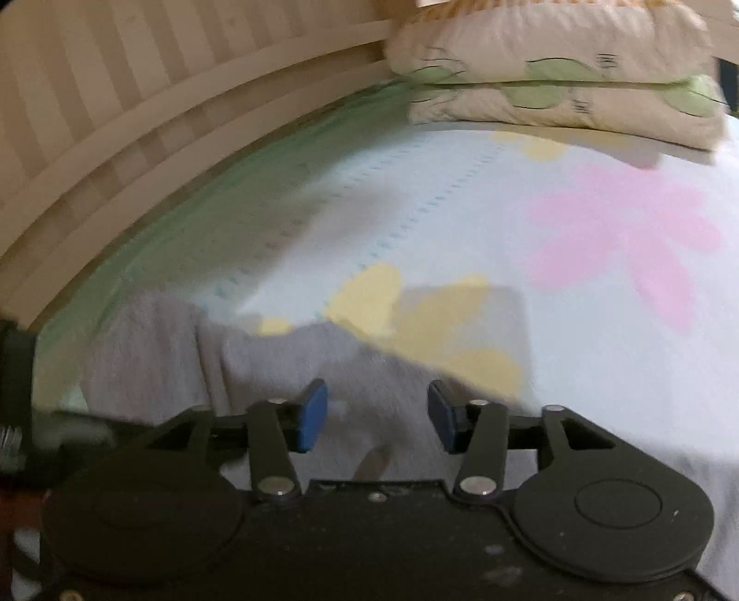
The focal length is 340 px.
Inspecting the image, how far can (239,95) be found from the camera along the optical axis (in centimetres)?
66.2

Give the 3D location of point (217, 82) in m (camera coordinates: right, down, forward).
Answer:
(-0.362, -0.499, 0.590)

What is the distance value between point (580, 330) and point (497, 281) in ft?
0.28

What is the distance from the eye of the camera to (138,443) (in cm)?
6.1

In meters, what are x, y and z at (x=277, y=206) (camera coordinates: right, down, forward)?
(-0.165, -0.162, 0.531)

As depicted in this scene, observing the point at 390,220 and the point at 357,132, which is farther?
the point at 357,132

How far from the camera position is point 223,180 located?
0.68 meters

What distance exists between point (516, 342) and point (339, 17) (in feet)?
3.57

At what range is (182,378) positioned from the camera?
0.936 feet

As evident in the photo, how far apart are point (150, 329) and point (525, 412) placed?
401 mm

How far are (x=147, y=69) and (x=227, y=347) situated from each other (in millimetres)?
719

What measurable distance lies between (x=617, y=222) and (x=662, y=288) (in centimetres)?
10.3

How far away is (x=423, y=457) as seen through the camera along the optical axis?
0.19 m

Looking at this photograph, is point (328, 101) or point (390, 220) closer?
point (390, 220)

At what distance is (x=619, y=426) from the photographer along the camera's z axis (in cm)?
16.8

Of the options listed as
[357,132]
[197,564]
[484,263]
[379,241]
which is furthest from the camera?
[357,132]

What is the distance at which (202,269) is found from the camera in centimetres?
45.5

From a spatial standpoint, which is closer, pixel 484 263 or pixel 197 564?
pixel 197 564

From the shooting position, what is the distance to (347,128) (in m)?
0.75

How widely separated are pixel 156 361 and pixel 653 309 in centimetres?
47.7

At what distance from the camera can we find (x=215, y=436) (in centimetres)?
7.4

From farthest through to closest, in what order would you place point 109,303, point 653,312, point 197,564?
point 109,303, point 653,312, point 197,564

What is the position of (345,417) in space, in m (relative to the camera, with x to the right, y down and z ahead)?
(-0.022, 0.075, 0.221)
